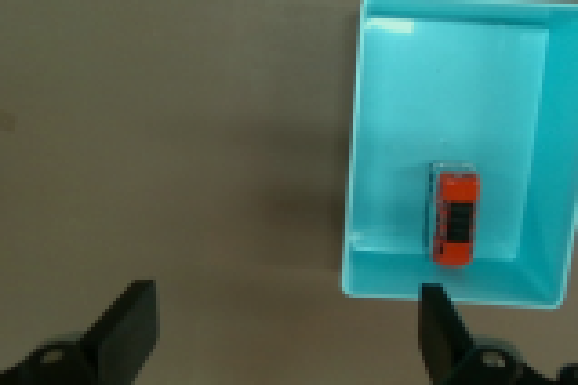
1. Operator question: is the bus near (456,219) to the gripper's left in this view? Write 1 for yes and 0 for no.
0
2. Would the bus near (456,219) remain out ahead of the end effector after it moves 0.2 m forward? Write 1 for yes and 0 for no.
1
